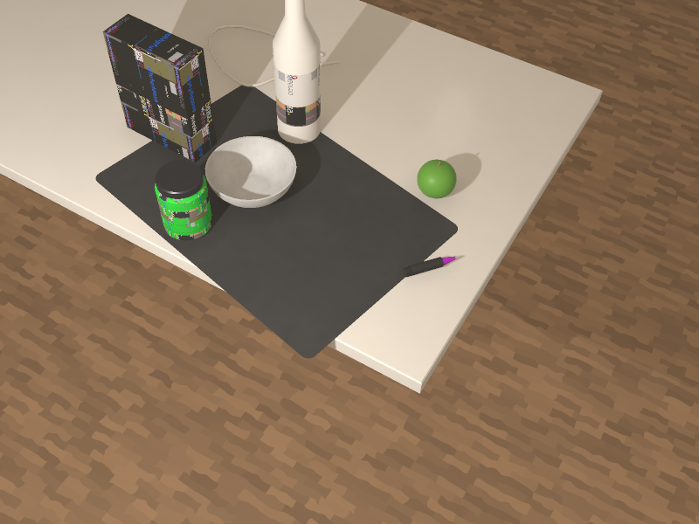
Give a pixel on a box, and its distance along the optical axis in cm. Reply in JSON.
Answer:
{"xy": [162, 86], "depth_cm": 128.6}

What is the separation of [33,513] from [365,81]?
1293mm

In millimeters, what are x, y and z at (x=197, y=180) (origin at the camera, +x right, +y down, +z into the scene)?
(-227, -122, 1208)

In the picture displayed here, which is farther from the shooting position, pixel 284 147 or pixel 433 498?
pixel 433 498

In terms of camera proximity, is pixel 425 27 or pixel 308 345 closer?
pixel 308 345

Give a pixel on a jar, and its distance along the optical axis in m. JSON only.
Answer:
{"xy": [183, 199], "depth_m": 1.206}

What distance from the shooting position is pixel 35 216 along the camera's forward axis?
2.51m

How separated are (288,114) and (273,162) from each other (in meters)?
0.09

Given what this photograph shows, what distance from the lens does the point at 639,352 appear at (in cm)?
225.8

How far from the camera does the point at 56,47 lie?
61.76 inches

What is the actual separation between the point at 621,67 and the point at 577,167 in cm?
58.4

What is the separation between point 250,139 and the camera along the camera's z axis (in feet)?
4.46

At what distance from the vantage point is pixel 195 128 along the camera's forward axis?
52.68 inches

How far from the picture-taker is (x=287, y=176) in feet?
4.40

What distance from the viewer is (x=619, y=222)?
2.55 meters

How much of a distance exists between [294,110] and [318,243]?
241mm

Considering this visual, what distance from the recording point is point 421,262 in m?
1.25

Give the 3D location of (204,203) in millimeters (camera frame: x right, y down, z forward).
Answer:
(-222, -90, 1236)

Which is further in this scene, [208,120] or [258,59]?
[258,59]
